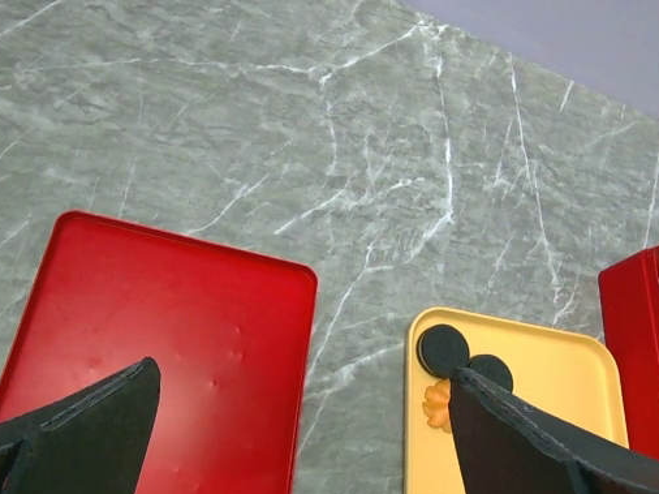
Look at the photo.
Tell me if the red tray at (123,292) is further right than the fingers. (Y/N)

N

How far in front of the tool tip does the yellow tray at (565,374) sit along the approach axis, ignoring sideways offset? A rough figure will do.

The axial distance from the jaws to the yellow tray at (565,374) is 0.18 metres.

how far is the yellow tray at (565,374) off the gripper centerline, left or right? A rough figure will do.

Laterally, the yellow tray at (565,374) lies away from the gripper tips by 0.23 metres right.

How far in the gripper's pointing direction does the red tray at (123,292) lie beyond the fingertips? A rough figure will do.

Moving straight along its axis, the tool tip reaches the level of the red tray at (123,292) after 0.17 metres.

